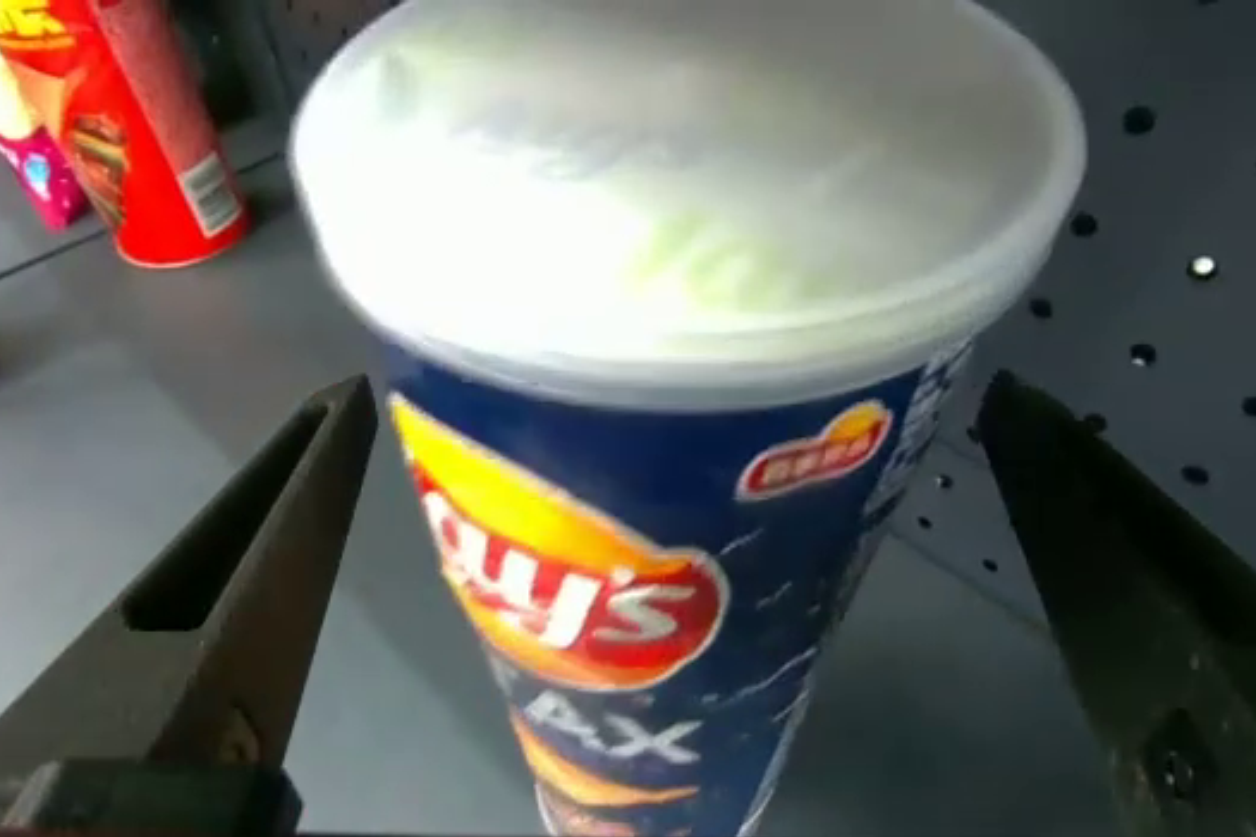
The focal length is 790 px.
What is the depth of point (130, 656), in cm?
7.3
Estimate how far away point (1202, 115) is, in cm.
16.7
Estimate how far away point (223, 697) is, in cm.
7.7
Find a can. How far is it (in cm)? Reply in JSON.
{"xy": [92, 49], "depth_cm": 30.4}
